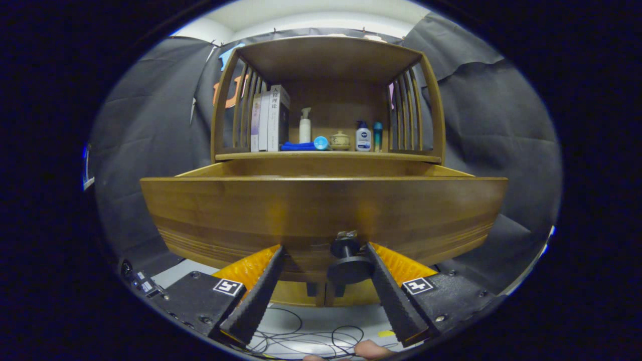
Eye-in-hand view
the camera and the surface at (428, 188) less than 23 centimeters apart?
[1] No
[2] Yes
[2] Yes
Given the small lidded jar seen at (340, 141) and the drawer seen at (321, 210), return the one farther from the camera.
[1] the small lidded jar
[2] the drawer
[1] the small lidded jar
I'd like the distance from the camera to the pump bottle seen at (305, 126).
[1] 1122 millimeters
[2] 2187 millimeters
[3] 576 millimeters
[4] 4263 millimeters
[3] 576 millimeters
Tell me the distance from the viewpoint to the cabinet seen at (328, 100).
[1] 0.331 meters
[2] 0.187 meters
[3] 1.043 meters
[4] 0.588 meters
[4] 0.588 meters
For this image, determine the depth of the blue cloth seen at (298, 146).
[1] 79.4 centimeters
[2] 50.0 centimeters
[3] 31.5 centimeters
[2] 50.0 centimeters
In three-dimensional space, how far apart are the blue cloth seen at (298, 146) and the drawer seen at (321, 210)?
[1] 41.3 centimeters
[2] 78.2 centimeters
[1] 41.3 centimeters
